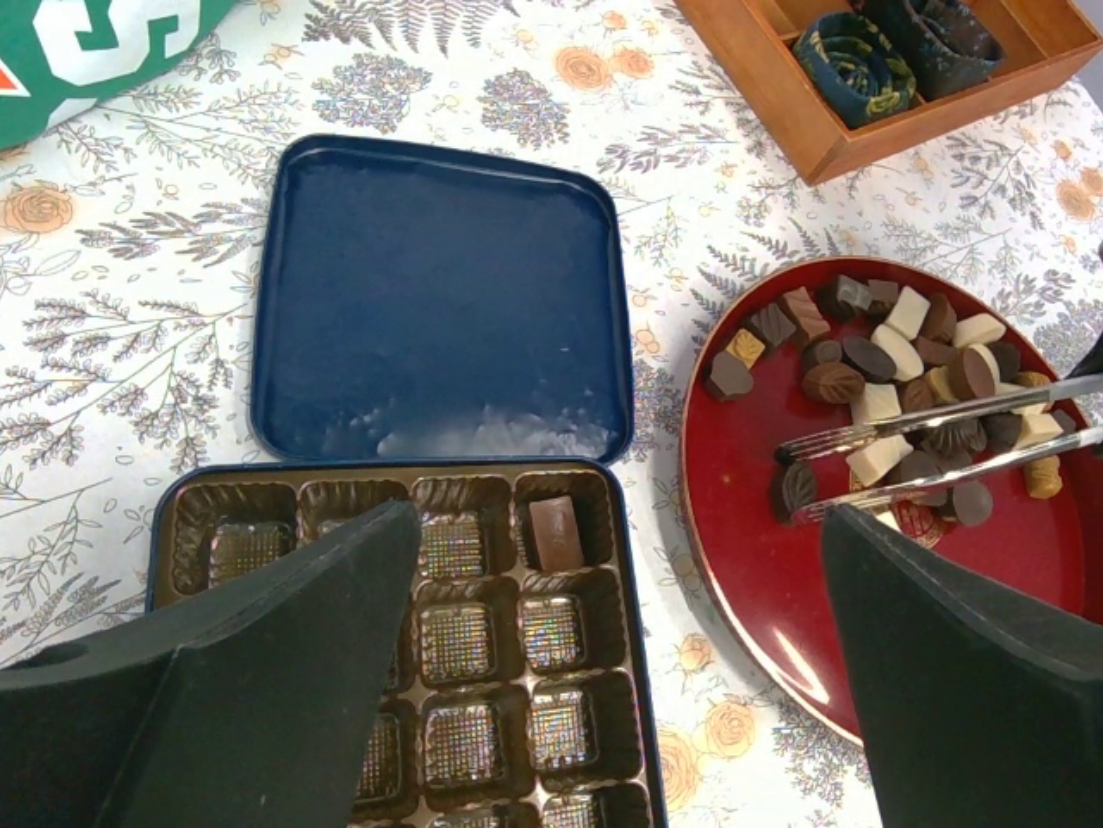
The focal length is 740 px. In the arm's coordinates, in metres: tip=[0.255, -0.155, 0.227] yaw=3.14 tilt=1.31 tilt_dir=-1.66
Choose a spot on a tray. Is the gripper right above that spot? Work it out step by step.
Tray: pixel (512, 746)
Where the gripper would land: (479, 650)
Error right in the picture: about 0.015 m
Error up in the picture: about -0.040 m
Picture right, in the arm's axes = (cos(yaw), sin(yaw)) = (cos(3.14), sin(3.14)) = (-1.000, 0.002)
Picture up, in the arm's axes = (-sin(yaw), cos(yaw)) = (-0.002, -1.000)
Move = error right * picture right + error up * picture up = 0.015 * (-1.000, 0.002) + (-0.040) * (-0.002, -1.000) = (-0.015, 0.040) m
Target = tip + move = (0.255, -0.155) + (-0.015, 0.040) = (0.240, -0.115) m
Distance to move = sqrt((-0.015)^2 + 0.040^2) = 0.043 m
Lined up (within 0.02 m)? 0.043 >= 0.02, so no
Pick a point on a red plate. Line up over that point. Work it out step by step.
Red plate: pixel (1050, 547)
Where the gripper would land: (479, 650)
Error right in the picture: about 0.352 m
Error up in the picture: about 0.077 m
Picture right, in the arm's axes = (cos(yaw), sin(yaw)) = (cos(3.14), sin(3.14)) = (-1.000, 0.002)
Picture up, in the arm's axes = (-sin(yaw), cos(yaw)) = (-0.002, -1.000)
Move = error right * picture right + error up * picture up = 0.352 * (-1.000, 0.002) + 0.077 * (-0.002, -1.000) = (-0.352, -0.076) m
Target = tip + move = (0.255, -0.155) + (-0.352, -0.076) = (-0.097, -0.231) m
Distance to move = sqrt((-0.352)^2 + (-0.076)^2) = 0.360 m
Lined up before the move (within 0.02 m)? 0.360 >= 0.02, so no
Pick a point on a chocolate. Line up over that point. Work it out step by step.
Chocolate: pixel (833, 383)
Where the gripper would land: (479, 650)
Error right in the picture: about 0.188 m
Error up in the picture: about 0.154 m
Picture right, in the arm's axes = (cos(yaw), sin(yaw)) = (cos(3.14), sin(3.14)) = (-1.000, 0.002)
Picture up, in the arm's axes = (-sin(yaw), cos(yaw)) = (-0.002, -1.000)
Move = error right * picture right + error up * picture up = 0.188 * (-1.000, 0.002) + 0.154 * (-0.002, -1.000) = (-0.188, -0.154) m
Target = tip + move = (0.255, -0.155) + (-0.188, -0.154) = (0.067, -0.309) m
Distance to move = sqrt((-0.188)^2 + (-0.154)^2) = 0.243 m
Lined up before the move (within 0.02 m)? 0.243 >= 0.02, so no
